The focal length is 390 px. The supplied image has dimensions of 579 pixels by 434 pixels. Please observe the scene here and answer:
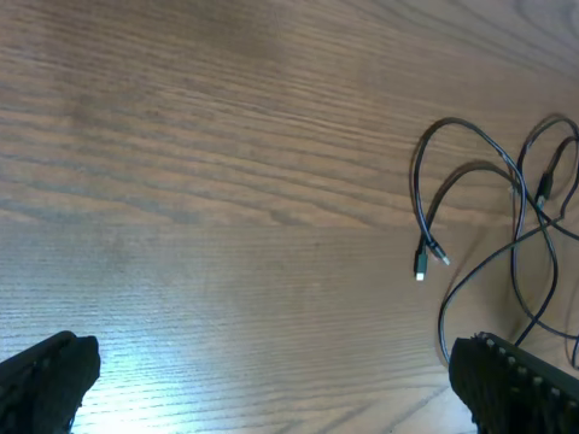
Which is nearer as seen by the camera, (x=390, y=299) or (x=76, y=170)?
(x=76, y=170)

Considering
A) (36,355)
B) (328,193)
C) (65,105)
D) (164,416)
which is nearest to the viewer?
(36,355)

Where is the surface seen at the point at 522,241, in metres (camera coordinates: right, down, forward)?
(0.288, 0.031, 0.491)

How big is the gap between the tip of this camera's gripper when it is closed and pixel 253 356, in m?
0.251

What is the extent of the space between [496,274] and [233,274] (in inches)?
13.03

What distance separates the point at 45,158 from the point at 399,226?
0.309 metres

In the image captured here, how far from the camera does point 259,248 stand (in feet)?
1.065

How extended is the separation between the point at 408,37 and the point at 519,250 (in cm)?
29.2

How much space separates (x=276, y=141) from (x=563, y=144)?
1.348 feet

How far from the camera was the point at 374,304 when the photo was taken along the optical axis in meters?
0.388

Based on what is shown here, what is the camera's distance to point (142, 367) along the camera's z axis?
0.945ft

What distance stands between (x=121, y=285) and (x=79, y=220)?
5.4 centimetres

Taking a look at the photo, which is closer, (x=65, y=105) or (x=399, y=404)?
(x=65, y=105)

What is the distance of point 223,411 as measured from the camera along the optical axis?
322 millimetres

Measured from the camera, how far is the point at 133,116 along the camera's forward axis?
270 mm

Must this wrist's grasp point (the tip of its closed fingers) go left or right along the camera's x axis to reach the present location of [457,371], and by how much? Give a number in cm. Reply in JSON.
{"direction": "right", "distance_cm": 4.6}

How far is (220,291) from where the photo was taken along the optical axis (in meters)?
0.311

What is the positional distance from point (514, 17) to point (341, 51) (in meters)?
0.248

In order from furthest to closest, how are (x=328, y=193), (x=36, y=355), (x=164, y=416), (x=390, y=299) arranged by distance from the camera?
1. (x=390, y=299)
2. (x=328, y=193)
3. (x=164, y=416)
4. (x=36, y=355)

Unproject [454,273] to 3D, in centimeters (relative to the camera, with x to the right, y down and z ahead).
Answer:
(18.1, 6.2, 43.7)

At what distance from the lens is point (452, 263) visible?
0.435m

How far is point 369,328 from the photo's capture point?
38.7 centimetres

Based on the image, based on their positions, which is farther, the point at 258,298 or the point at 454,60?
the point at 454,60

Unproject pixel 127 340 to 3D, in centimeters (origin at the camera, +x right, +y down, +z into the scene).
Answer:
(-11.9, 9.0, 28.1)

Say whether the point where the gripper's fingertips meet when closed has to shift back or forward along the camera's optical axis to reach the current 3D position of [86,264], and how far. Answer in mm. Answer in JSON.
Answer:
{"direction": "forward", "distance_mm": 169}

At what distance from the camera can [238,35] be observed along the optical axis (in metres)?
0.301

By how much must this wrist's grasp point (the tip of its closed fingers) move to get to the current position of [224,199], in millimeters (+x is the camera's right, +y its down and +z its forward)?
(-47, -47, 212)
